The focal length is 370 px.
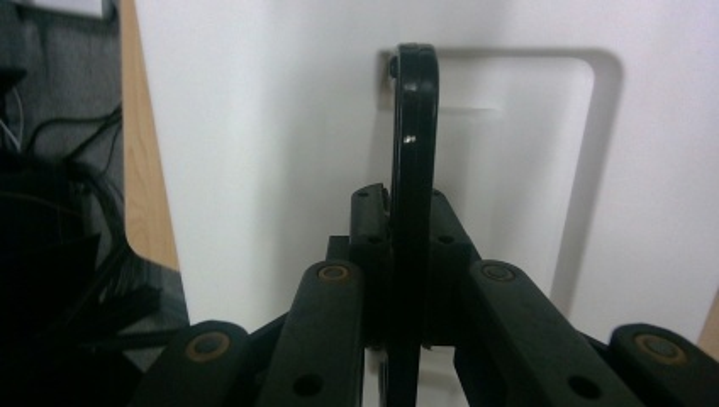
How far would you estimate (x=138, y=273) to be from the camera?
1519 millimetres

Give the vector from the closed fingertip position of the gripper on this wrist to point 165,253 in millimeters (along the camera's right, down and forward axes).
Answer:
(-227, 48, 297)

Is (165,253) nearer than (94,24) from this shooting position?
Yes

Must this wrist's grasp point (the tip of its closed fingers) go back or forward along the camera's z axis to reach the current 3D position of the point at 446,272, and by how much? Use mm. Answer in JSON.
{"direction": "back", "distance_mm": 30}

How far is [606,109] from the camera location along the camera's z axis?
20.2cm

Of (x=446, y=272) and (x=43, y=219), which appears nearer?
(x=446, y=272)

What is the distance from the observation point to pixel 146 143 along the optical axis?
386 millimetres

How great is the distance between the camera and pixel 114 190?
4.324ft

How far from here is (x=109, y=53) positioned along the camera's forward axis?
46.49 inches

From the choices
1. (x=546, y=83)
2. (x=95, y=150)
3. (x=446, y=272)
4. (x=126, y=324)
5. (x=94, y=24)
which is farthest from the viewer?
(x=126, y=324)

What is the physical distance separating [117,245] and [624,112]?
5.194 ft

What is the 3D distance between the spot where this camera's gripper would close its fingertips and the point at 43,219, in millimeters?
1765

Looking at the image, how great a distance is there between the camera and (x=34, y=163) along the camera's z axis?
1.433 m

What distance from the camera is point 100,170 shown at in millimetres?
1318

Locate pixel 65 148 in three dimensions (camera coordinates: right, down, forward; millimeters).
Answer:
(-1100, -208, 1363)

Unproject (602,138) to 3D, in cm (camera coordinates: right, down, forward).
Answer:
(13.7, -3.7, 20.6)

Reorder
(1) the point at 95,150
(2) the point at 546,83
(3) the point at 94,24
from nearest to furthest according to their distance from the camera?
(2) the point at 546,83 < (3) the point at 94,24 < (1) the point at 95,150

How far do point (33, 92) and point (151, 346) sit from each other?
104.1 centimetres

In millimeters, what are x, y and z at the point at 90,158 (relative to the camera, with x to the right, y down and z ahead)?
(-975, -165, 1323)

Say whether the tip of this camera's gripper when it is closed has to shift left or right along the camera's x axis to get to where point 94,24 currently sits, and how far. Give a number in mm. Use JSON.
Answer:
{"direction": "left", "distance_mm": 865}

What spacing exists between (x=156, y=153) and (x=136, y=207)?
77 millimetres

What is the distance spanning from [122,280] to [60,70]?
0.843 metres

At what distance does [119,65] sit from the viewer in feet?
3.864

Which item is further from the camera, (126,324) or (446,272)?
(126,324)

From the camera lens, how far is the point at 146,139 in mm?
386

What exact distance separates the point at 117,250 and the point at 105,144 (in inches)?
15.34

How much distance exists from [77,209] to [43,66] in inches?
21.56
